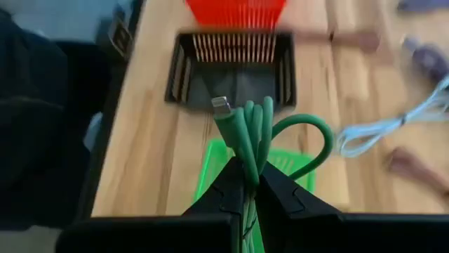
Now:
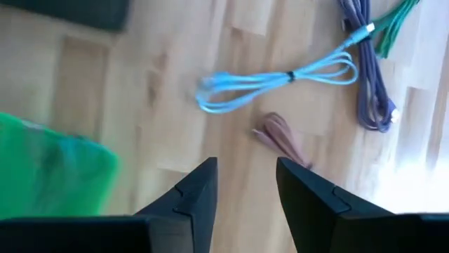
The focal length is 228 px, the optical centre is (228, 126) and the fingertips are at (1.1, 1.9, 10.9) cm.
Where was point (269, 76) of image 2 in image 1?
[385, 123]
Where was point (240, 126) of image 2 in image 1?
[373, 164]
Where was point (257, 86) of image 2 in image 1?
[378, 132]
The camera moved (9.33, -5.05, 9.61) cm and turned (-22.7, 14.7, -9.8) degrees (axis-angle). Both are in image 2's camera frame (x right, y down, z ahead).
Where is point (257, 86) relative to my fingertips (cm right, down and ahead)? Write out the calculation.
Same point in image 1: (378, 132)
Lens distortion: small
Without the rotation = (378, 132) rotated by (22.7, -14.7, 9.8) degrees = (314, 62)
Disparity in x = 314 − 257 = 57 px
Pixels from centre = 314 − 228 = 86 px
Depth = (focal length × move right − pixels from centre × move ahead) ÷ disparity = (228 × 9.33 − 86 × 9.61) ÷ 57 = (2127.24 − 826.46) ÷ 57 = 1300.78 ÷ 57 = 22.8 cm
Right of the camera = (x − centre x) × depth ÷ focal length = (257 − 228) × 22.8 ÷ 228 = 2.9 cm
Down from the camera = (y − centre y) × depth ÷ focal length = (86 − 126) × 22.8 ÷ 228 = -4.0 cm
From the fingertips = (right, down, depth) − fingertips = (2.9, -4.0, 22.8) − (1.1, 1.9, 10.9) = (1.8, -5.9, 11.9) cm
Would the fingertips close on that exact spot? no
